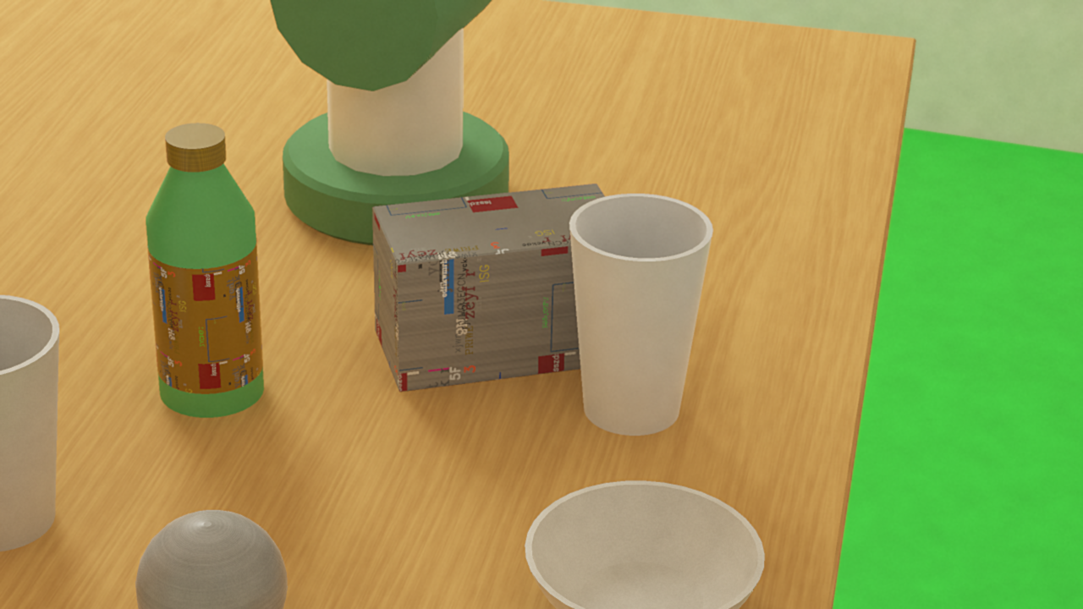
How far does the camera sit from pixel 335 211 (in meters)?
1.27

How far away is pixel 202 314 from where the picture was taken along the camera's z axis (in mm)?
1081

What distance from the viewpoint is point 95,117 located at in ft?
4.67

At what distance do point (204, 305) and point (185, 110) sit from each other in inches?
15.37

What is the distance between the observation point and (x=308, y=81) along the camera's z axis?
1.48 metres

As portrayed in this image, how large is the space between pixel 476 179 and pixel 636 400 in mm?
243

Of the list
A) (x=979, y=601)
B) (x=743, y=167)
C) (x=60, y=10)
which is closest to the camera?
(x=743, y=167)

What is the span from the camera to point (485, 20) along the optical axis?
1586mm

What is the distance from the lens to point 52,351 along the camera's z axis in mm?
974

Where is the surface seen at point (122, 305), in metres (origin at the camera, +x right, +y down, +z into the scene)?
(-0.241, 0.001, 1.211)

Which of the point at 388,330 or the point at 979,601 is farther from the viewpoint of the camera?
the point at 979,601

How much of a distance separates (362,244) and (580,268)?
25.0cm

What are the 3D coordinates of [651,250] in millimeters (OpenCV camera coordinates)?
(58, -28, 1114)

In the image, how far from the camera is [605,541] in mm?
1008

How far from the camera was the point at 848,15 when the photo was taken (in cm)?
343.2

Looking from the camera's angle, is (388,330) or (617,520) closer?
(617,520)

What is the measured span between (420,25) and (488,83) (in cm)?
28.7
